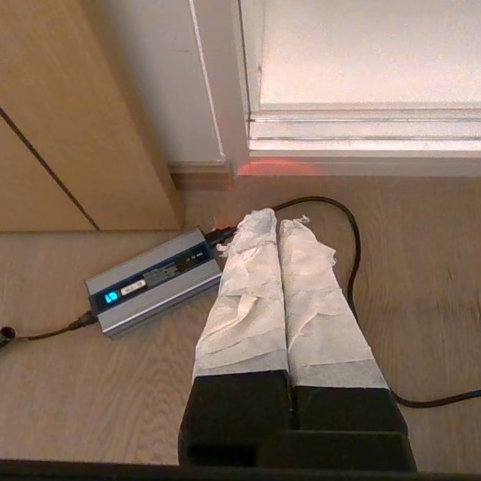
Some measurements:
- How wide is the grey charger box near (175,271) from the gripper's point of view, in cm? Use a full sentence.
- Edge to edge, the grey charger box near (175,271) spans 11.0 centimeters.
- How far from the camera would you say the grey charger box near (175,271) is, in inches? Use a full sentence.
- From the viewpoint of this photo, the grey charger box near (175,271) is 29.8 inches away.
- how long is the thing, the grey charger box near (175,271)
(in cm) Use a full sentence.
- In the real world, the longest dimension of the grey charger box near (175,271) is about 22.3 centimeters.
